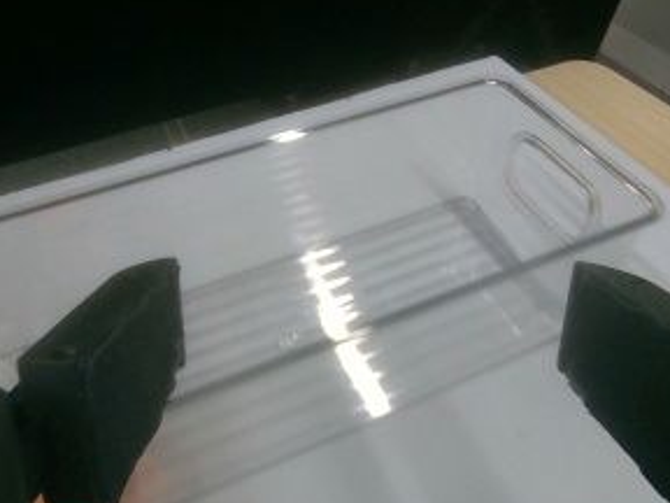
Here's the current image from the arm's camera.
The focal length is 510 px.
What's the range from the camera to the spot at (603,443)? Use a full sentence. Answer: The z-distance from the camera to the spot at (603,443) is 7.6 inches.
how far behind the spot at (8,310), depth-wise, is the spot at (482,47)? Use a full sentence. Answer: The spot at (482,47) is farther from the camera than the spot at (8,310) by 44.7 inches.
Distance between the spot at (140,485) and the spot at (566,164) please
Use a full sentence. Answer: The actual distance between the spot at (140,485) and the spot at (566,164) is close to 8.2 inches.
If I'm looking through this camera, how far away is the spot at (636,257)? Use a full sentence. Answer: From where the picture was taken, the spot at (636,257) is about 9.9 inches away.
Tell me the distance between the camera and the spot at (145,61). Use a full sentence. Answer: The spot at (145,61) has a depth from the camera of 40.7 inches.
